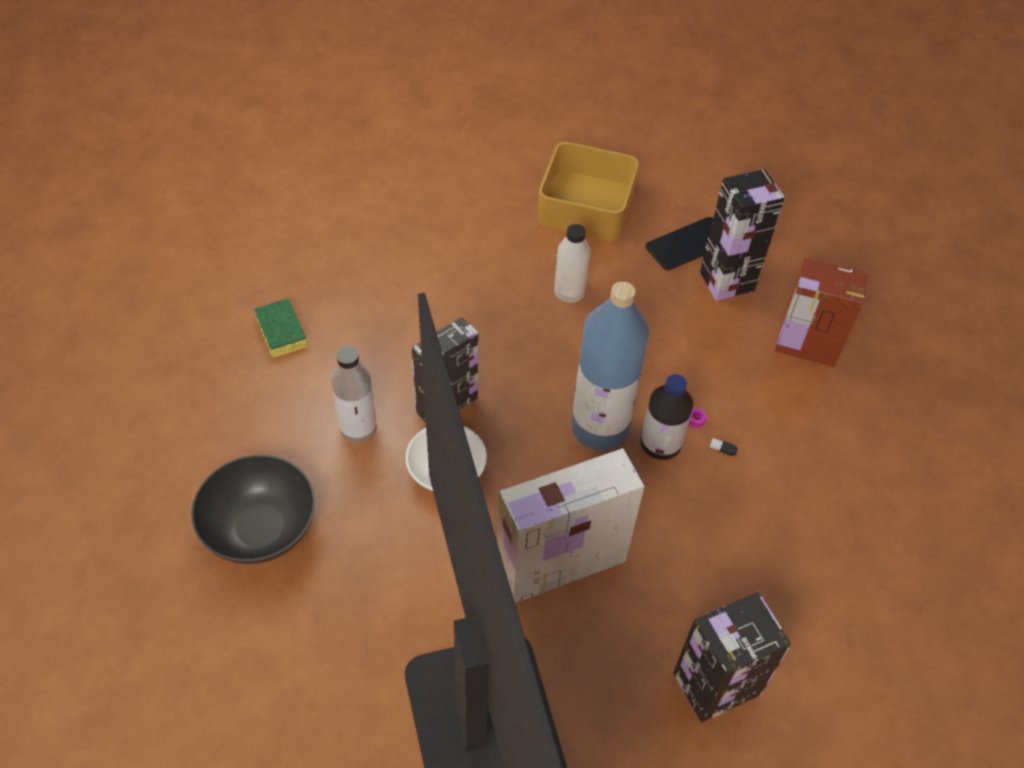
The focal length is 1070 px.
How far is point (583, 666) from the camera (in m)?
1.405
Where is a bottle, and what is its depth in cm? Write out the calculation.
Pixel: (609, 370)
Edges: (579, 361), (641, 370)
Span in pixels = sqrt((641 - 579)**2 + (370 - 361)**2) = 63 px
True span ~ 8.6 cm
Depth = focal length * true span / span in pixels = 1070 * 8.6 / 63 = 146.1 cm
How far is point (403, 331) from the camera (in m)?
1.729
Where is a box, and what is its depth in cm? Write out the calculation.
Pixel: (741, 233)
Edges: (711, 227), (770, 242)
Span in pixels = sqrt((770 - 711)**2 + (242 - 227)**2) = 61 px
True span ~ 9.5 cm
Depth = focal length * true span / span in pixels = 1070 * 9.5 / 61 = 166.6 cm
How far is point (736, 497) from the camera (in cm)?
156.4
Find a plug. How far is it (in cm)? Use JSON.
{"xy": [724, 447], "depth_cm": 159.9}
